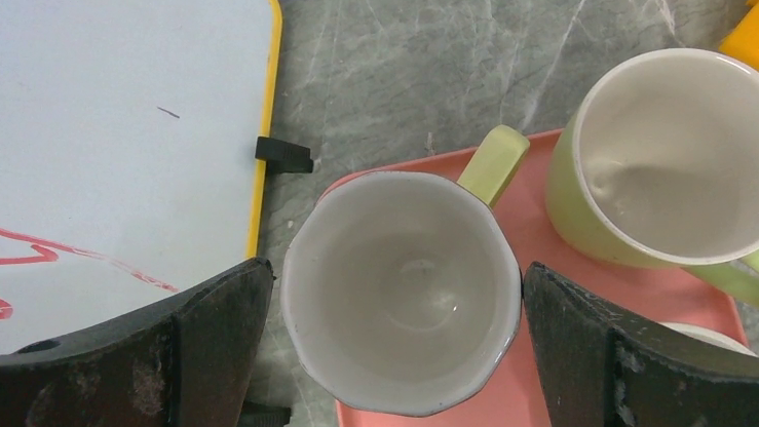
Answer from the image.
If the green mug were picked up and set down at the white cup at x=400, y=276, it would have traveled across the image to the left.
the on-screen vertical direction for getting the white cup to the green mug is up
